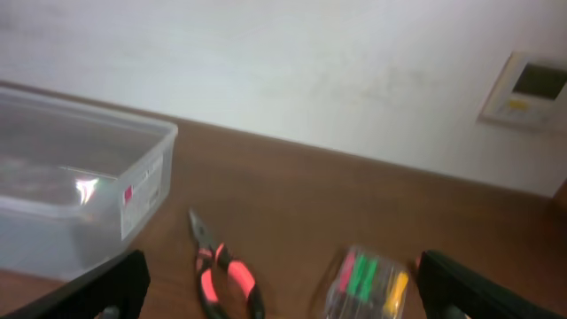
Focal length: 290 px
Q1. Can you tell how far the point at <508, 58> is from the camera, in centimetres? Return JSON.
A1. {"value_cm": 51.7}

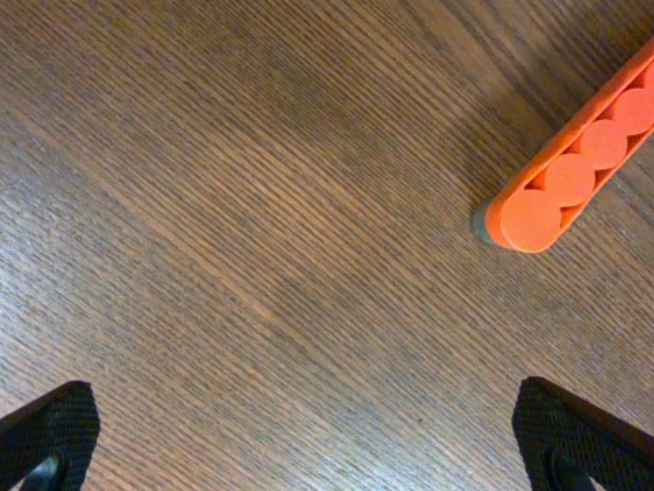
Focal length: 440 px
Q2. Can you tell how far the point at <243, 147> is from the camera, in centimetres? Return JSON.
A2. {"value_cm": 13.9}

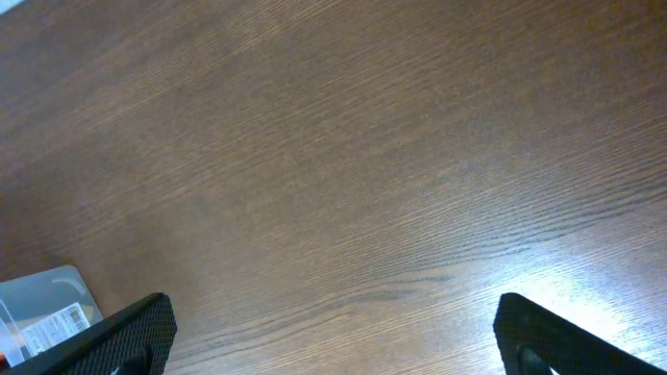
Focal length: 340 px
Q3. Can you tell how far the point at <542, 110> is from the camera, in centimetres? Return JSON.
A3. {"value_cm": 29.5}

